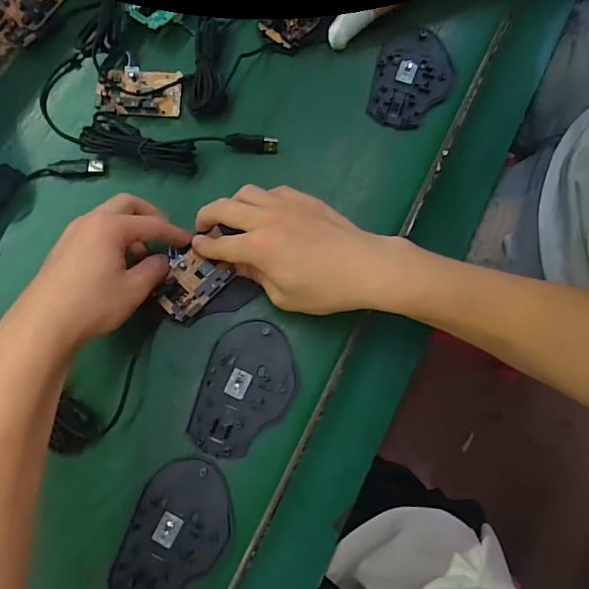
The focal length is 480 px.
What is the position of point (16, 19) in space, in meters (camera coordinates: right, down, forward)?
(-0.270, -0.267, 0.465)

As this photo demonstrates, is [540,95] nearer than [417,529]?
No

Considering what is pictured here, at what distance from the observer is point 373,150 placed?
44.9cm

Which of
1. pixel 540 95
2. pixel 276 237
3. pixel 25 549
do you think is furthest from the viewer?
pixel 540 95

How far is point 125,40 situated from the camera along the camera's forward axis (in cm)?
46.1

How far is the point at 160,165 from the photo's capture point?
0.427 m

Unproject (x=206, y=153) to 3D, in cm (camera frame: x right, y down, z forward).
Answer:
(-8.1, -12.9, 43.6)

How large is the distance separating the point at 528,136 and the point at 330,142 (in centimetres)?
41.8

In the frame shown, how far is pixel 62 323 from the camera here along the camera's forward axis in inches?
11.59

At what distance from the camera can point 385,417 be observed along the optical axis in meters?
0.383

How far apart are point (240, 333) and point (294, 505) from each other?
0.463 feet

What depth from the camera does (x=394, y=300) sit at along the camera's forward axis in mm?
332

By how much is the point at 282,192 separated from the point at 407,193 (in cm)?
12.7

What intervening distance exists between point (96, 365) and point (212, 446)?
0.116 metres

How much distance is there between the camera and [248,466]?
37.5cm

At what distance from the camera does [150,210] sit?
1.291ft

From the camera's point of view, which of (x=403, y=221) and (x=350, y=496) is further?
(x=403, y=221)

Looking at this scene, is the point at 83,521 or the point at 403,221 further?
the point at 403,221

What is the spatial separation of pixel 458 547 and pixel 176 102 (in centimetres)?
50.4

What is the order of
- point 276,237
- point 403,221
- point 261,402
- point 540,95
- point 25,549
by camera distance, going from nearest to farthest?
point 25,549, point 276,237, point 261,402, point 403,221, point 540,95

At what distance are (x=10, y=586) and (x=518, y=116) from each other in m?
0.522

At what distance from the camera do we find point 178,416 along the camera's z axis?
0.401m

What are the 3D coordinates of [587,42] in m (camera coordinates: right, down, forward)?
(0.398, -0.344, 0.652)
